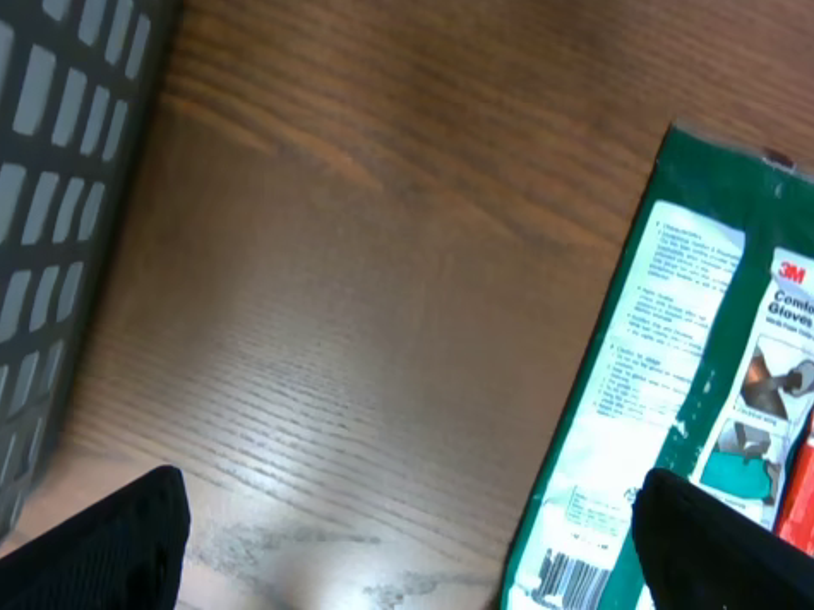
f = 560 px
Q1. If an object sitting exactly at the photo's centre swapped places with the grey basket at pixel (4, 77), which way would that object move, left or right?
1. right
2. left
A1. 2

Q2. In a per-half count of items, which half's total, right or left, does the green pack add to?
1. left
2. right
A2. 2

